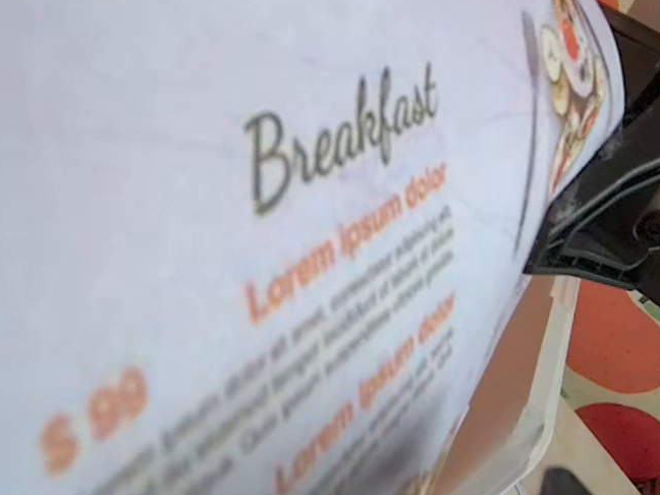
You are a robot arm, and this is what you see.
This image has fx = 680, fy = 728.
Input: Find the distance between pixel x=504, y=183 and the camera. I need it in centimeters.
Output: Around 10.4 cm.
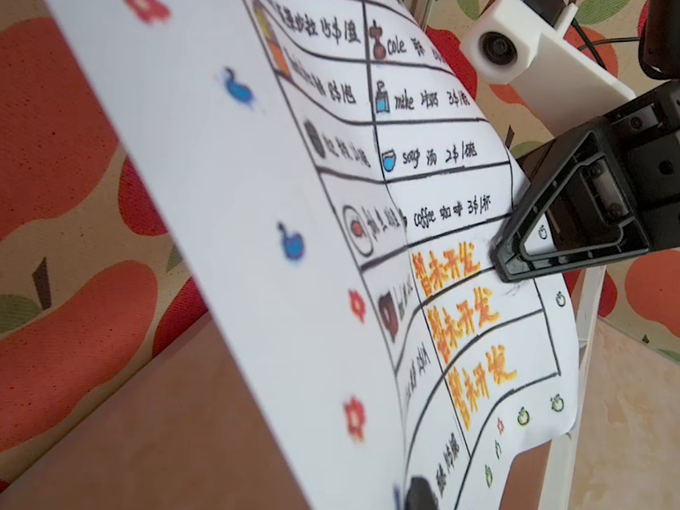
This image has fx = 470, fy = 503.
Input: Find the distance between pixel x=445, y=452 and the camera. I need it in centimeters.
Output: Around 13.4 cm.
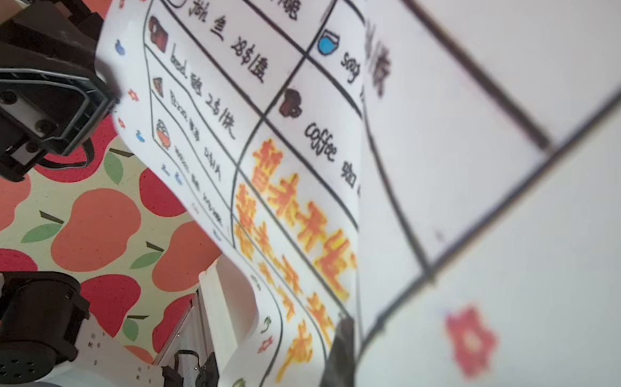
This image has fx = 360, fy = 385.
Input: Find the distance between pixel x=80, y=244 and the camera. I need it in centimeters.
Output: Around 84.7 cm.
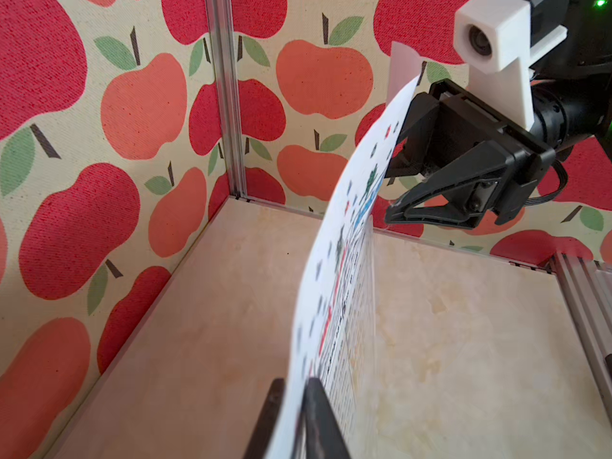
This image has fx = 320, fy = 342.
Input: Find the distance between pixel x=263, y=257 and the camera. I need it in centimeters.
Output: Around 63.9 cm.
